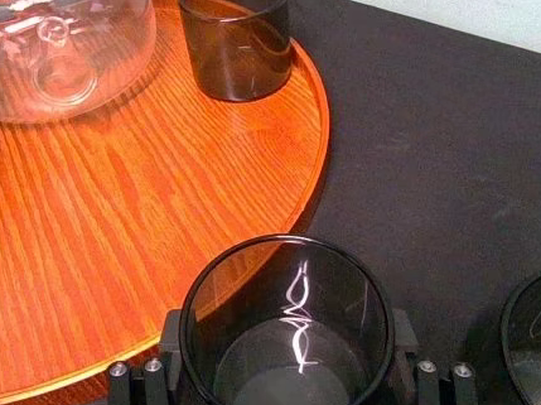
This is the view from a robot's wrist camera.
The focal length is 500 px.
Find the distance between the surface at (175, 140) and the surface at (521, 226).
19.0 centimetres
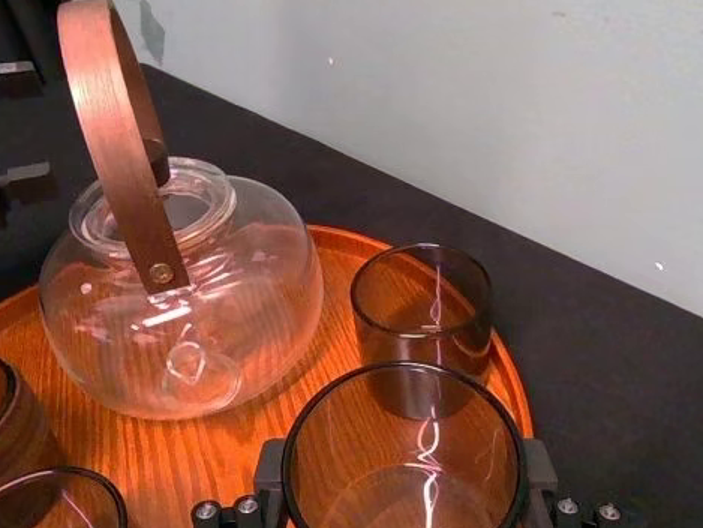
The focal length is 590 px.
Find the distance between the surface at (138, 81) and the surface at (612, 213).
27.6 centimetres
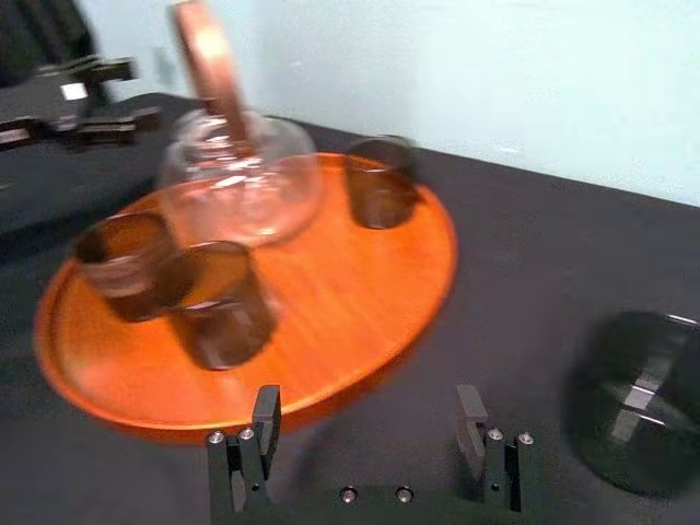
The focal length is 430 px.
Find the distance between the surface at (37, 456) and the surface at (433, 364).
24.1 centimetres
